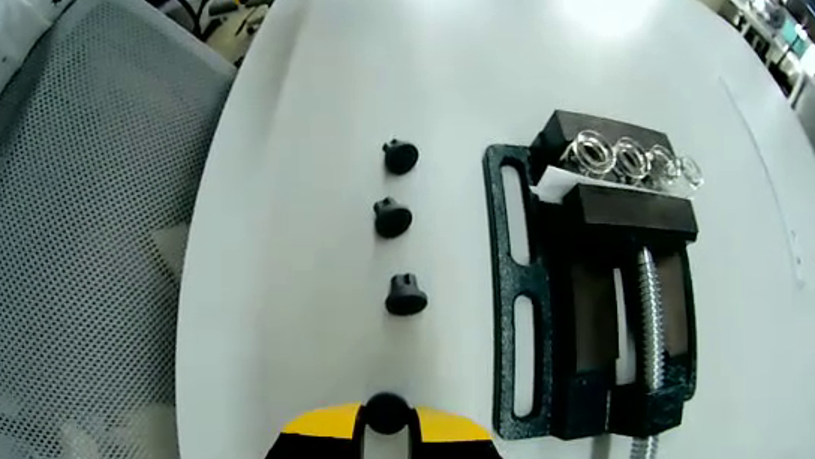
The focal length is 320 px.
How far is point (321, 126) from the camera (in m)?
0.181
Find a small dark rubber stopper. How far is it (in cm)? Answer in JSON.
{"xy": [405, 299], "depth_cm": 13.5}
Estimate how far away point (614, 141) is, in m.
0.109
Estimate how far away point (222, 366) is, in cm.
14.5
